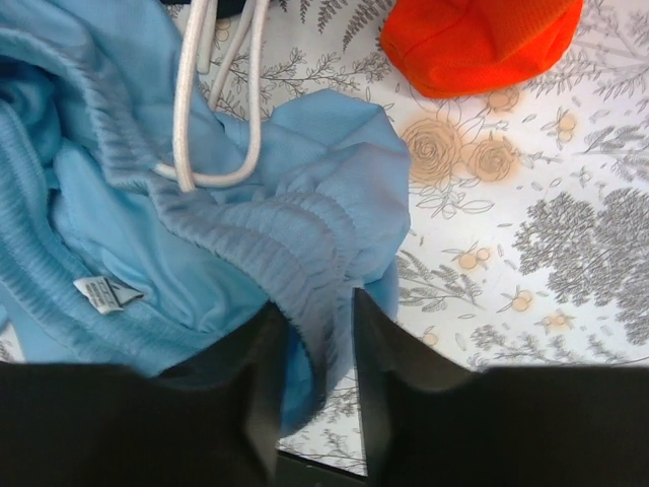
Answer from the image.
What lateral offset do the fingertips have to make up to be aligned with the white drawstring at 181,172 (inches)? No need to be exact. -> My estimate is 3 inches left.
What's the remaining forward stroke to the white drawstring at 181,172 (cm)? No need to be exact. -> Something like 7 centimeters.
